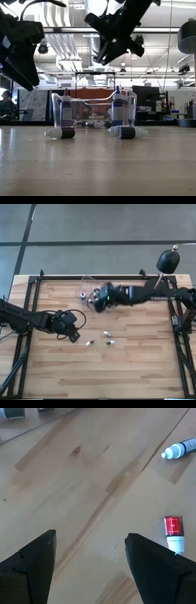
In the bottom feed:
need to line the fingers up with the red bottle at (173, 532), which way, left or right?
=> Right
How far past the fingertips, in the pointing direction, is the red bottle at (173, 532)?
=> 8.8 centimetres
